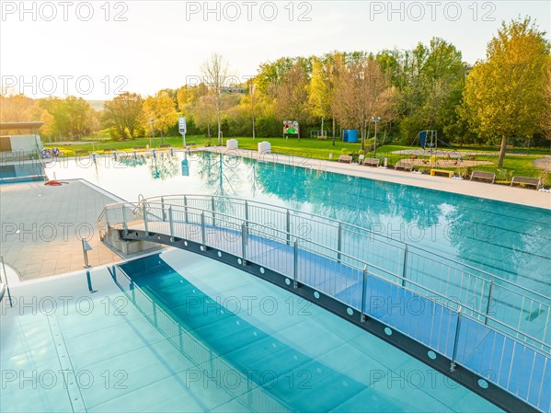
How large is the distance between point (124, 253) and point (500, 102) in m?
19.5

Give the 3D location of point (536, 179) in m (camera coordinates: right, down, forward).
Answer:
(12.45, -1.27, 18.36)

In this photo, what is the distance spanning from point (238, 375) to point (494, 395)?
399 centimetres

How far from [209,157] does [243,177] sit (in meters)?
10.7

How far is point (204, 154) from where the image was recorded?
3604 centimetres

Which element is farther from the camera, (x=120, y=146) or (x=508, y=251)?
(x=120, y=146)

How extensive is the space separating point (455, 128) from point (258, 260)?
34320mm

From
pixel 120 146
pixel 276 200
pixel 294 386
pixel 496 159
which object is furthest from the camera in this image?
pixel 120 146

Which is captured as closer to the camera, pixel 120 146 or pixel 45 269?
pixel 45 269

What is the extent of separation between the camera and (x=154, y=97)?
170 ft

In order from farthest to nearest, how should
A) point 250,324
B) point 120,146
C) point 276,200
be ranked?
point 120,146, point 276,200, point 250,324

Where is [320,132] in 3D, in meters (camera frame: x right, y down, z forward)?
(5.63, -9.19, 48.15)

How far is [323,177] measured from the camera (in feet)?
76.4

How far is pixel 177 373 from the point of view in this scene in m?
6.81

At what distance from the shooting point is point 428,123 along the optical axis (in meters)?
37.2

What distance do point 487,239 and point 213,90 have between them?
39533 mm

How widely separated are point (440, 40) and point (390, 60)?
634cm

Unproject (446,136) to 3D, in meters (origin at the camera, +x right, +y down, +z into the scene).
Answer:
(16.71, -6.83, 37.63)

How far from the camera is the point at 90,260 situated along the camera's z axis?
36.1 ft

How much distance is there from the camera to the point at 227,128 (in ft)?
170

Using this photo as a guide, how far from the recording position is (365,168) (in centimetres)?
2530

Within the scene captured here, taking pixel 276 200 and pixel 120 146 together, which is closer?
pixel 276 200

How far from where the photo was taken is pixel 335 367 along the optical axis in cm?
693
